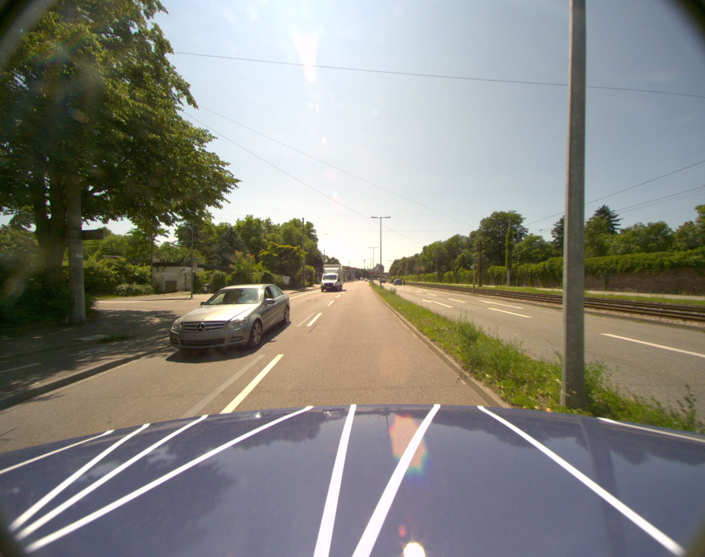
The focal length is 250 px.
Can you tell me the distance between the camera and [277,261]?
110 ft

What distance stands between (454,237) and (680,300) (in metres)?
60.2

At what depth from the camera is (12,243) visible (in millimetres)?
23939

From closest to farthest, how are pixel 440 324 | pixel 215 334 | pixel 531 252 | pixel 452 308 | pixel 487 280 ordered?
pixel 215 334, pixel 440 324, pixel 452 308, pixel 531 252, pixel 487 280

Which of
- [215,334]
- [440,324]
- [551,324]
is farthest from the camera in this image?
[551,324]

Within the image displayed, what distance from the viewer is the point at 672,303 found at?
1424 cm

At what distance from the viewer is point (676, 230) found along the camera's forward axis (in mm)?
60385

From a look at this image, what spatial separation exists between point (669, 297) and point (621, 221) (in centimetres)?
8143

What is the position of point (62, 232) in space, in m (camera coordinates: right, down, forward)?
(-10.65, -1.76, 9.05)

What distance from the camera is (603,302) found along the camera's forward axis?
53.7 feet

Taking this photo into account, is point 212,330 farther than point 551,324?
No

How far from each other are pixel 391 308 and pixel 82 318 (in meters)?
11.7

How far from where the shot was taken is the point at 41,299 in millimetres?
8416

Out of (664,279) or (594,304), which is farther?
(664,279)

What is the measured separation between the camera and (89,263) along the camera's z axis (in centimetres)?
2239

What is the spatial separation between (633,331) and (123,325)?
17828mm

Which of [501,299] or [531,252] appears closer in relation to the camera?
[501,299]

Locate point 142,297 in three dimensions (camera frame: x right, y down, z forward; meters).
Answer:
(-19.18, 1.51, 22.40)

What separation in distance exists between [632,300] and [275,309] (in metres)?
22.1

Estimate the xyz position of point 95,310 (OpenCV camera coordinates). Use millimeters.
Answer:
(-11080, 1263, 10615)

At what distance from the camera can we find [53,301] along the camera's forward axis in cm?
878

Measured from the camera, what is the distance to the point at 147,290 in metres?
24.4

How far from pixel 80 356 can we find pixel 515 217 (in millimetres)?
55160
